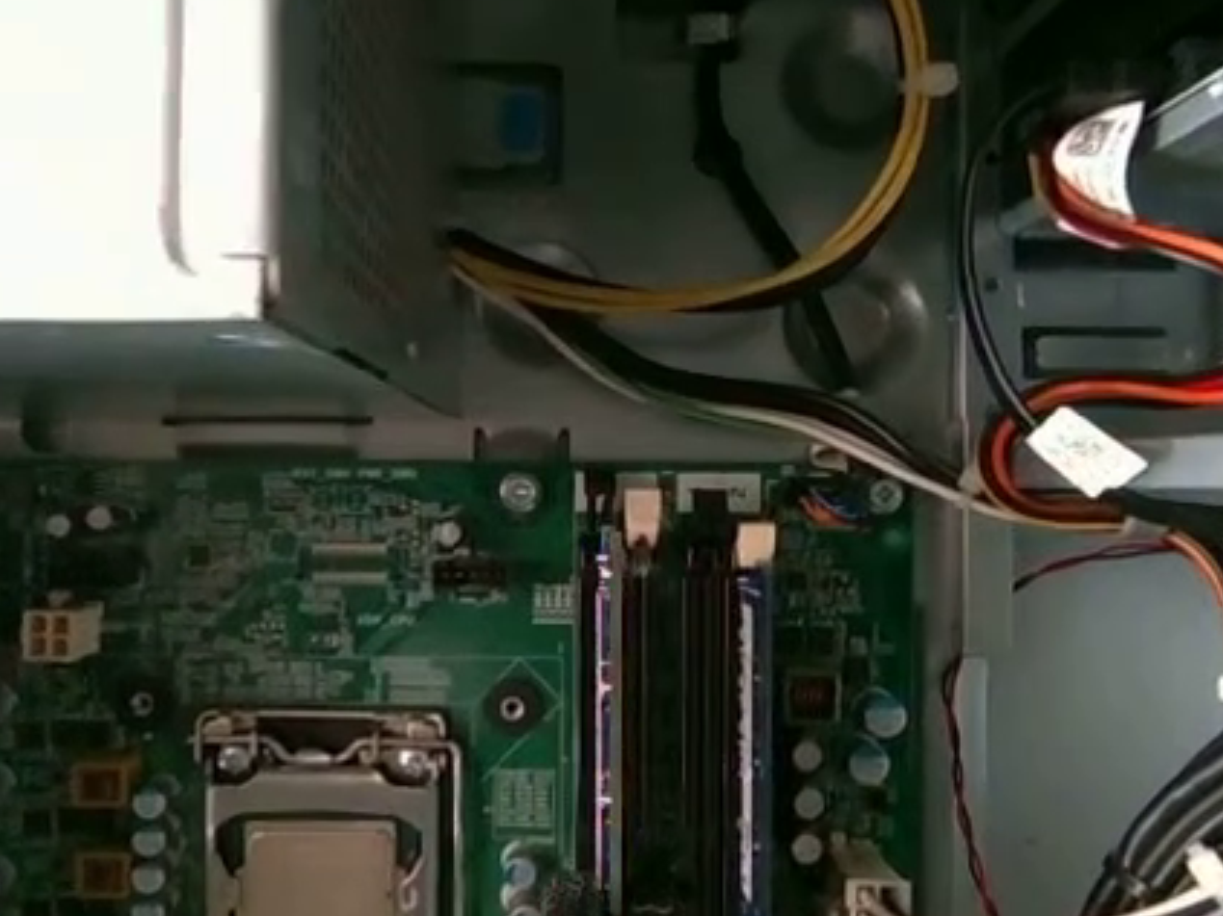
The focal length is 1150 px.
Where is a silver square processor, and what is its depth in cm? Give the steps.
Location: (319, 894)
Endpoints: (241, 904), (397, 904)
Apparent size = 397 − 241 = 156 px
Actual size ≈ 3.1 cm
Depth = focal length × actual size ÷ apparent size = 1150 × 3.1 ÷ 156 = 22.9 cm
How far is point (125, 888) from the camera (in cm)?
22.6
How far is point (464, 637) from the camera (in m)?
0.230
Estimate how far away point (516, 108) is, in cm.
24.1
